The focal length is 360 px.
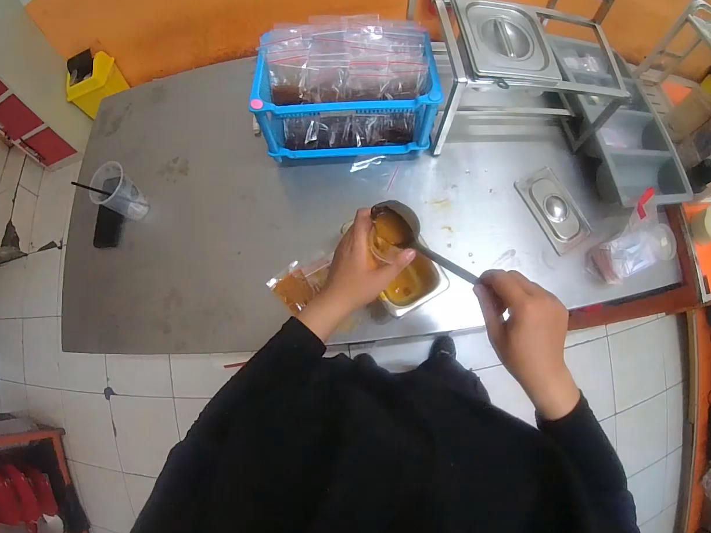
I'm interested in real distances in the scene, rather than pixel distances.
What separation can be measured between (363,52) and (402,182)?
0.262 m

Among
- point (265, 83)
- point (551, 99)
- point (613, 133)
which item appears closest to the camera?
point (265, 83)

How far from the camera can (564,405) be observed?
0.284 m

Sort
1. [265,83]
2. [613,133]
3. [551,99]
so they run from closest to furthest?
[265,83]
[613,133]
[551,99]

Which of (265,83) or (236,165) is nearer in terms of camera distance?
(265,83)

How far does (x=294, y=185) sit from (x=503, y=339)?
1.675 ft

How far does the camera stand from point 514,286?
0.986 feet

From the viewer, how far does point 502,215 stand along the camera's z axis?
65.3 cm

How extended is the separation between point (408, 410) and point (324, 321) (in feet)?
0.454

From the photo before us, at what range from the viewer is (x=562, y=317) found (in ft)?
0.973

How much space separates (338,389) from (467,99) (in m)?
0.754

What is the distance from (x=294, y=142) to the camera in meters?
0.675

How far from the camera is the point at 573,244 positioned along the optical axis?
62.9cm

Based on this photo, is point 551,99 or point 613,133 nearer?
point 613,133

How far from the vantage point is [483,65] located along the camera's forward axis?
18.68 inches

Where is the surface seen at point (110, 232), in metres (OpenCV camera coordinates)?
(-0.540, -0.068, 0.649)

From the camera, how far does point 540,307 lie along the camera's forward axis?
0.937 feet

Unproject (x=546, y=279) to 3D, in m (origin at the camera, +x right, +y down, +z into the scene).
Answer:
(0.370, 0.028, 0.623)

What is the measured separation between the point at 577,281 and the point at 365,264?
0.480 metres

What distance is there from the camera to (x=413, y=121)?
67.7 cm

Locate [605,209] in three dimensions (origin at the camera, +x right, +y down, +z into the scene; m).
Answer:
(0.567, -0.124, 0.659)

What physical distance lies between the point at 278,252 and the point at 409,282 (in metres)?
0.242
